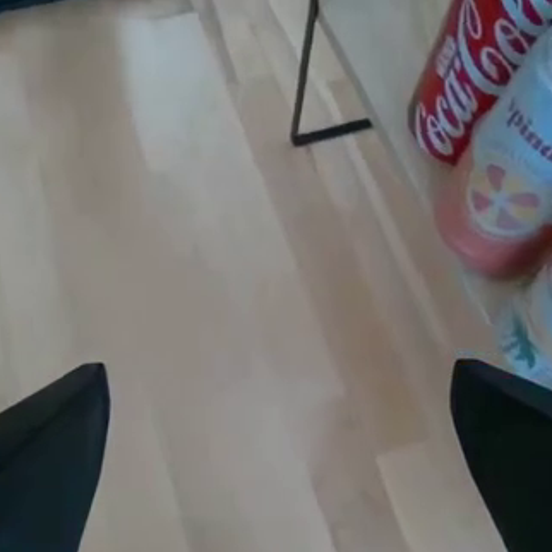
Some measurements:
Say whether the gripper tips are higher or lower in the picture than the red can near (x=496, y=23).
In the picture, the gripper tips appear lower than the red can near (x=496, y=23).
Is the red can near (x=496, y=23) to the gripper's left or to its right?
The red can near (x=496, y=23) is positioned to the gripper's right.
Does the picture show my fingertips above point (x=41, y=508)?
Yes.
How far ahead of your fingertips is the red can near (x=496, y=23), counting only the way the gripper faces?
Along the gripper's pointing direction, the red can near (x=496, y=23) lies ahead of the fingertips by 0.166 m.
